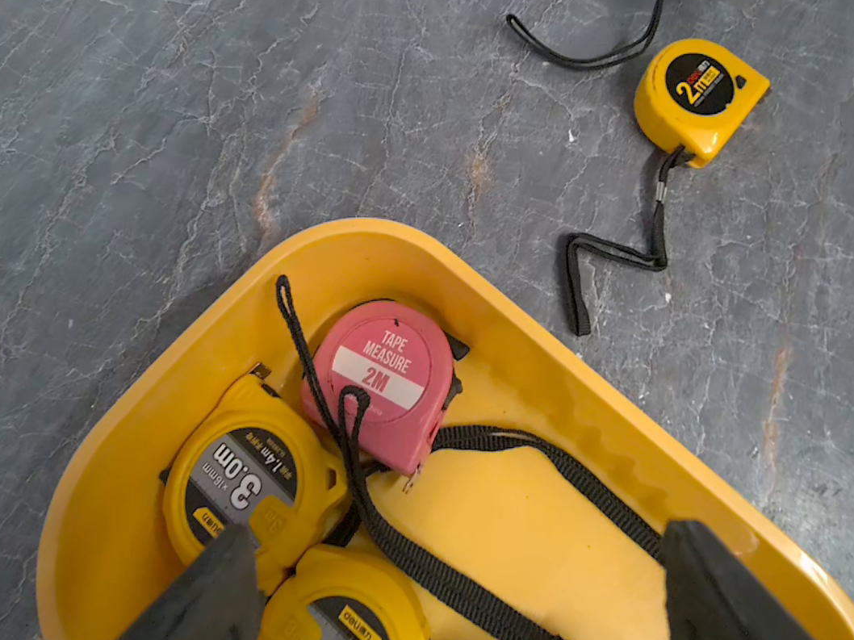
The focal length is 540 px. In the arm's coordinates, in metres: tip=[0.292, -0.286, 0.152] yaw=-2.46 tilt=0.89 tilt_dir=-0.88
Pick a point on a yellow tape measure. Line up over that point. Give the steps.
Yellow tape measure: pixel (254, 470)
Where the gripper would land: (456, 532)
Error right in the picture: about -0.073 m
Error up in the picture: about 0.021 m
Picture right, in the arm's axes = (cos(yaw), sin(yaw)) = (cos(-2.46), sin(-2.46)) = (-0.777, -0.630)
Picture up, in the arm's axes = (-sin(yaw), cos(yaw)) = (0.630, -0.777)
Move = error right * picture right + error up * picture up = -0.073 * (-0.777, -0.630) + 0.021 * (0.630, -0.777) = (0.070, 0.030) m
Goal = tip + move = (0.292, -0.286) + (0.070, 0.030) = (0.362, -0.256) m
Length of the move = sqrt(0.070^2 + 0.030^2) = 0.076 m
Already lined up (within 0.02 m)? 0.076 >= 0.02, so no
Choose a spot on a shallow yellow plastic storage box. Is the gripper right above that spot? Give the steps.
Shallow yellow plastic storage box: pixel (491, 507)
Where the gripper would land: (456, 532)
Error right in the picture: about 0.014 m
Error up in the picture: about 0.009 m
Picture right, in the arm's axes = (cos(yaw), sin(yaw)) = (cos(-2.46), sin(-2.46)) = (-0.777, -0.630)
Picture up, in the arm's axes = (-sin(yaw), cos(yaw)) = (0.630, -0.777)
Move = error right * picture right + error up * picture up = 0.014 * (-0.777, -0.630) + 0.009 * (0.630, -0.777) = (-0.005, -0.016) m
Goal = tip + move = (0.292, -0.286) + (-0.005, -0.016) = (0.287, -0.302) m
Length of the move = sqrt((-0.005)^2 + (-0.016)^2) = 0.017 m
Lined up (within 0.02 m)? 0.017 < 0.02, so yes
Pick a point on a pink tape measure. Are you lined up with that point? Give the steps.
Pink tape measure: pixel (389, 353)
Where the gripper would land: (456, 532)
Error right in the picture: about -0.027 m
Error up in the picture: about 0.063 m
Picture right, in the arm's axes = (cos(yaw), sin(yaw)) = (cos(-2.46), sin(-2.46)) = (-0.777, -0.630)
Picture up, in the arm's axes = (-sin(yaw), cos(yaw)) = (0.630, -0.777)
Move = error right * picture right + error up * picture up = -0.027 * (-0.777, -0.630) + 0.063 * (0.630, -0.777) = (0.061, -0.032) m
Goal = tip + move = (0.292, -0.286) + (0.061, -0.032) = (0.353, -0.318) m
Length of the move = sqrt(0.061^2 + (-0.032)^2) = 0.069 m
Lined up (within 0.02 m)? 0.069 >= 0.02, so no
